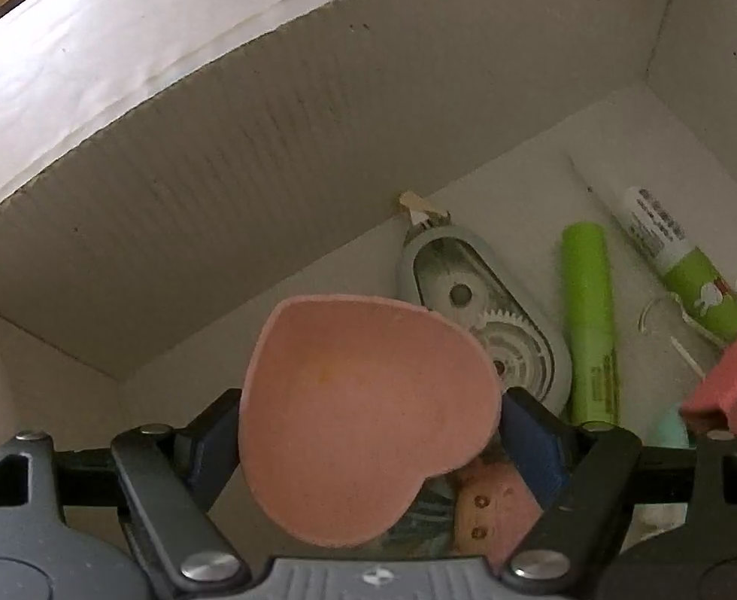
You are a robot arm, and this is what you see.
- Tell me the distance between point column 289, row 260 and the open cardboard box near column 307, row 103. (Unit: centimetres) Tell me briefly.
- My estimate is 7.1 cm.
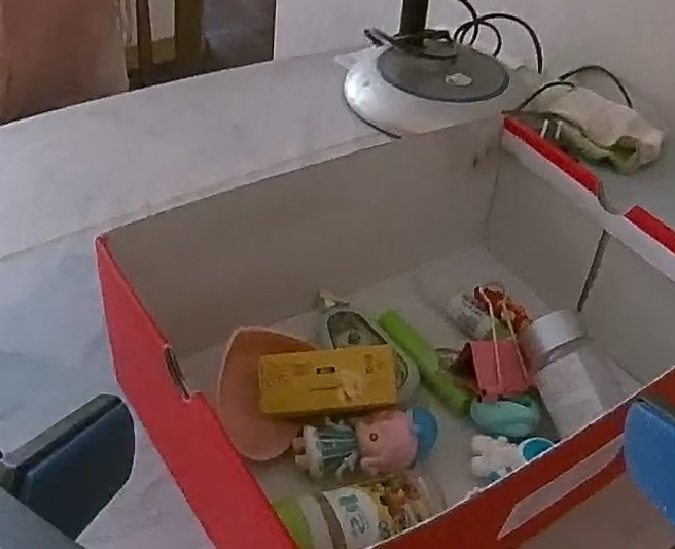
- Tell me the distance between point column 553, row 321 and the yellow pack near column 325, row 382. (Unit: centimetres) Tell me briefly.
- My estimate is 13.6 cm.
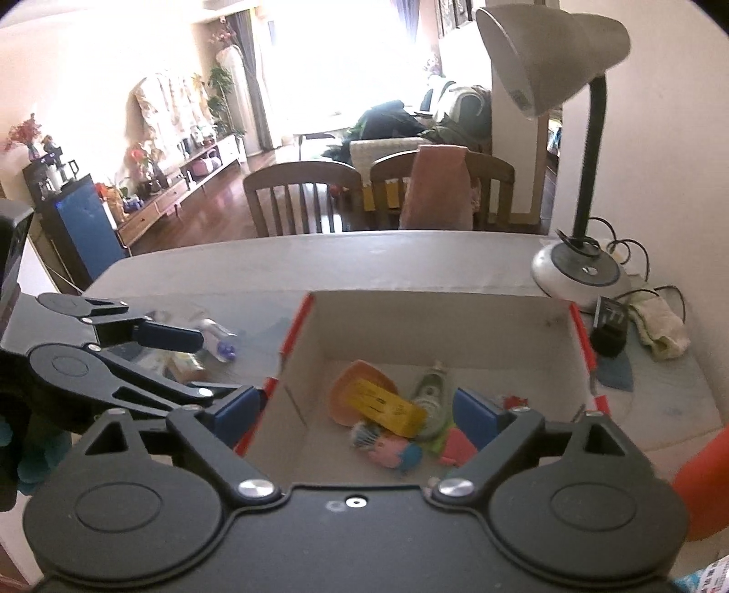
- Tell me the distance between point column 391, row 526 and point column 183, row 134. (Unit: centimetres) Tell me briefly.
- My estimate is 435.0 cm.
